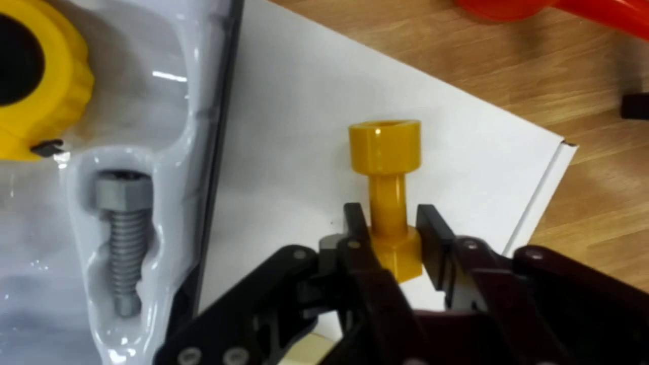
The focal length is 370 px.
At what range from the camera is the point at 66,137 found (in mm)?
137

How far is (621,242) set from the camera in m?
0.348

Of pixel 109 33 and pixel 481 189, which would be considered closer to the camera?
pixel 109 33

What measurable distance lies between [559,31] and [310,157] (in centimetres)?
24.7

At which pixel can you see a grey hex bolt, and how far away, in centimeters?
[126, 239], 12.5 centimeters

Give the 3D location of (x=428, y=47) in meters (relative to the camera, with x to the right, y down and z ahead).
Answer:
(0.079, -0.103, 0.280)

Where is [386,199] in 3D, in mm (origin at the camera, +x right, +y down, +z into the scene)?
(26, 6, 158)

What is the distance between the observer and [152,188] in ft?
0.400

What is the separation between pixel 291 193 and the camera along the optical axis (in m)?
0.182

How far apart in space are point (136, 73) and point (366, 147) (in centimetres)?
9.5

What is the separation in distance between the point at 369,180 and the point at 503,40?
8.09 inches

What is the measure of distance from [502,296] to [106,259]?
0.124 metres

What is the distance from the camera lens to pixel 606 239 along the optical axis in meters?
0.345

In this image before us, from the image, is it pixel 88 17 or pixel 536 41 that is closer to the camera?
pixel 88 17

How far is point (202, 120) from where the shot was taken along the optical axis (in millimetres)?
123

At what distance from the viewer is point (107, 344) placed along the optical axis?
13.0cm

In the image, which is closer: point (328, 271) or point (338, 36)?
point (328, 271)

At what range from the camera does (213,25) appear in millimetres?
116
